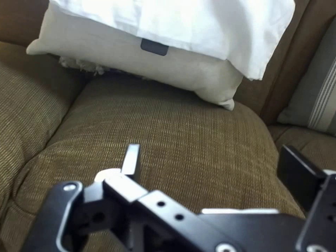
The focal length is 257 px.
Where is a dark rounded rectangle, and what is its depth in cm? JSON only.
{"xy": [154, 47], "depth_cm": 42.6}
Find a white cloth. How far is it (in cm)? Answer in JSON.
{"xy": [186, 20], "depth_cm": 43.3}
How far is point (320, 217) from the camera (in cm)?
8.4
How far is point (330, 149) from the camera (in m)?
0.659
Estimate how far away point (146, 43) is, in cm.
42.4
